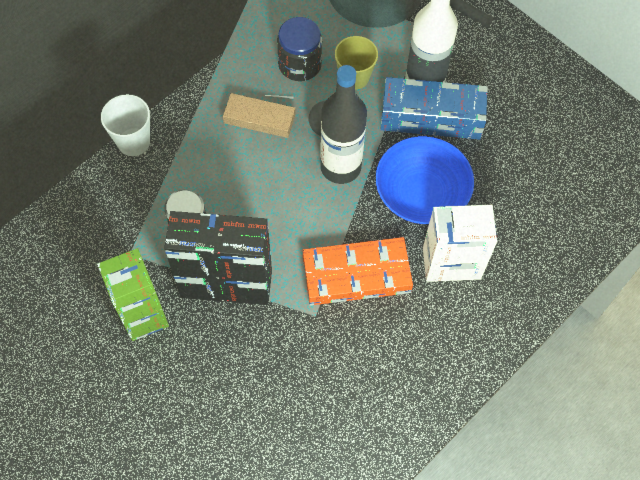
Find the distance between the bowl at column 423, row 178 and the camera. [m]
1.80
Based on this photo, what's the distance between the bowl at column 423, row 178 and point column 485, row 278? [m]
0.22
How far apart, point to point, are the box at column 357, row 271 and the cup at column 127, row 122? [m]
0.52
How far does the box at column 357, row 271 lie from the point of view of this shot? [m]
1.68
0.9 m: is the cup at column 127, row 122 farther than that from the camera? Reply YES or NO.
YES
